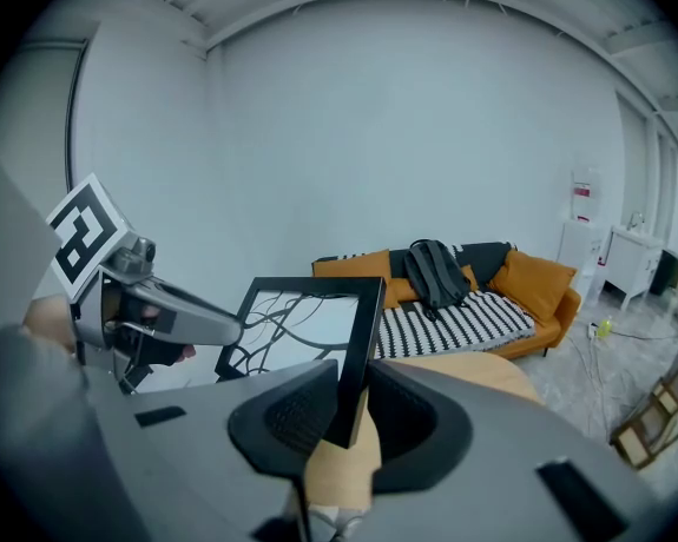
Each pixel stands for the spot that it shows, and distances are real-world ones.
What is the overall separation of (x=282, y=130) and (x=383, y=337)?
1.480 metres

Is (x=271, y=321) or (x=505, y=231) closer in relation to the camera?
(x=271, y=321)

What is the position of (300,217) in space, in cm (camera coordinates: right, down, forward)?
(-28.5, -39.2, 125.9)

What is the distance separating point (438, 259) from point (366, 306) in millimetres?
1074

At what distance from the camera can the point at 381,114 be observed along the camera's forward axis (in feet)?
2.941

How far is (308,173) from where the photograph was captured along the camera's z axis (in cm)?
113.2

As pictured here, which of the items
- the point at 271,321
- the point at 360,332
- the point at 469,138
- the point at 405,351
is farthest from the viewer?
the point at 469,138

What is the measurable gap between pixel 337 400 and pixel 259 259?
153.4 cm

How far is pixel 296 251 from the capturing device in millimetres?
1364

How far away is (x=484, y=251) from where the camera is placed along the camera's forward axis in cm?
102.3

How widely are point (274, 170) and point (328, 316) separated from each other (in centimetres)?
136.9

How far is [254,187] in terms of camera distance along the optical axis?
1.241 meters

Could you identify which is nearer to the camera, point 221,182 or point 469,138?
point 469,138

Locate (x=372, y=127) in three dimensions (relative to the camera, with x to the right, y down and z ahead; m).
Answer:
(0.196, -0.915, 0.942)

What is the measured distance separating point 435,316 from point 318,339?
3.134 ft

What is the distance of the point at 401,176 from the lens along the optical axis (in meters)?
1.024

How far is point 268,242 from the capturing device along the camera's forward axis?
1387 millimetres

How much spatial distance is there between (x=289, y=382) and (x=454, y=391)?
0.076 metres

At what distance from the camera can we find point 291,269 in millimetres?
1433

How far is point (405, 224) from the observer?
44.60 inches

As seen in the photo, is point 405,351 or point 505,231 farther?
point 505,231

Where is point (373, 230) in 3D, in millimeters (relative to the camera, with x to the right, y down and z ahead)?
(235, -283, 1192)

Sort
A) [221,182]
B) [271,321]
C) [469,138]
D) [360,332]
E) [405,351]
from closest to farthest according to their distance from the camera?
[360,332] < [271,321] < [405,351] < [469,138] < [221,182]
